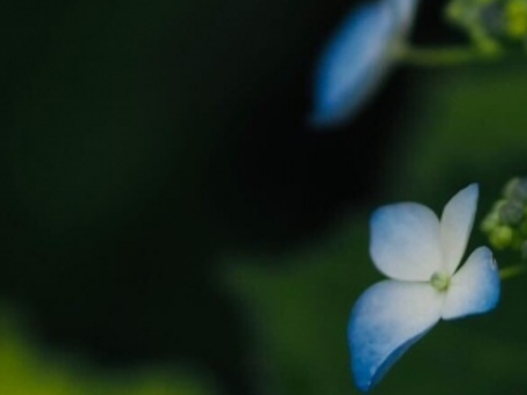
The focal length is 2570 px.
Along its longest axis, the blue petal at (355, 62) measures 2.7 cm.
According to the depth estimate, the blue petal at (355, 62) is 48.0 cm from the camera.
